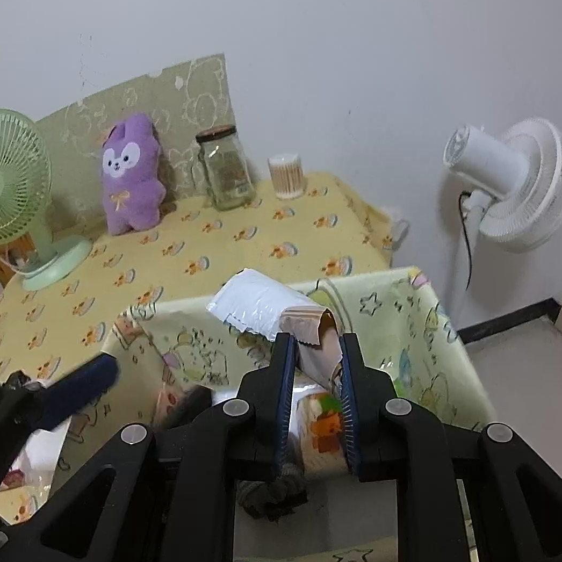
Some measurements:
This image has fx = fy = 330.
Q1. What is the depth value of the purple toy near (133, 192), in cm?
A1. 51.8 cm

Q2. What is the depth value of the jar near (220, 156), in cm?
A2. 51.2 cm

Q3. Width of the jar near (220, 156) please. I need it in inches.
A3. 3.0 in

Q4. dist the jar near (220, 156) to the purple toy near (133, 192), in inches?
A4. 6.8 in

